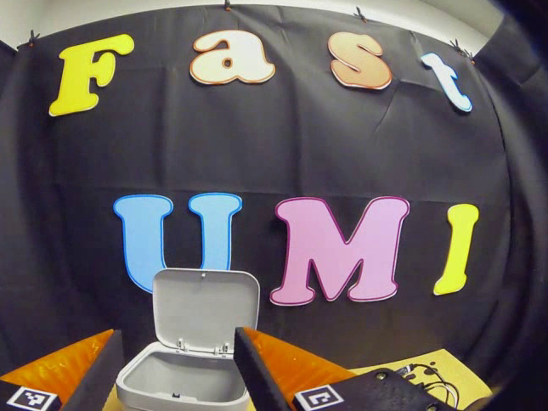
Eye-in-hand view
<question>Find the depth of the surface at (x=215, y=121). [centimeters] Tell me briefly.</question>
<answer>In this image, the depth of the surface at (x=215, y=121) is roughly 66.5 cm.</answer>
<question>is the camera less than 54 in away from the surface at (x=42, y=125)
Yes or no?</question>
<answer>yes</answer>
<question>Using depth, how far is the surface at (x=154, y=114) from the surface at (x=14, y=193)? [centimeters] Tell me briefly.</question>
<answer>The surface at (x=154, y=114) and the surface at (x=14, y=193) sit about 52.6 cm from each other.</answer>
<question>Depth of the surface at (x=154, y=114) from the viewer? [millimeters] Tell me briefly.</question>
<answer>Along the camera's viewing axis, the surface at (x=154, y=114) is 649 mm out.</answer>
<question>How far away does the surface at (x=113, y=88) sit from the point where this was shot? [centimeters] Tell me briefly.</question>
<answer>The distance between the lens and the surface at (x=113, y=88) is 63.6 cm.</answer>
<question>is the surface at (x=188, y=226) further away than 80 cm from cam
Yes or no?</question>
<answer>no</answer>
